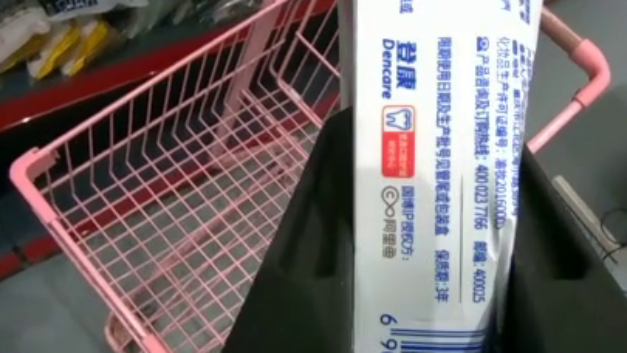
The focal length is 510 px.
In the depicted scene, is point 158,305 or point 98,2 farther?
point 158,305

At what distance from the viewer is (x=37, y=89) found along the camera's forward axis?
33.22 inches

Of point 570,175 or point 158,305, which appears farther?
point 570,175

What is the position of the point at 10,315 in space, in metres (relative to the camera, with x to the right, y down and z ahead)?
(-0.631, 0.288, 1.148)

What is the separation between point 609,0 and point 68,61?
234.0 centimetres

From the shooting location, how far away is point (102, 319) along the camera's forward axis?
3.864 feet

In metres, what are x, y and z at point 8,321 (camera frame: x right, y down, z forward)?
(-0.631, 0.299, 1.144)

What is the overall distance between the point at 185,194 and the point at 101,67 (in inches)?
20.07

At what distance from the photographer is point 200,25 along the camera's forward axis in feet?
3.12

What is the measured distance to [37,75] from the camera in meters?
0.84

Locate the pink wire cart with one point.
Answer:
(174, 200)

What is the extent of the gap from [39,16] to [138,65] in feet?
0.54

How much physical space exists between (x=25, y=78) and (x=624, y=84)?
6.823 ft

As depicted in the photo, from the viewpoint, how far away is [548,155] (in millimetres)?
1678

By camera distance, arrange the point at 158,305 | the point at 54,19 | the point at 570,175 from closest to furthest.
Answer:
the point at 54,19, the point at 158,305, the point at 570,175

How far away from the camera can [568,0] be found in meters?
2.13

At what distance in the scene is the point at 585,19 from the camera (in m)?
2.10

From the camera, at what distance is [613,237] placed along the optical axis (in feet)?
5.09
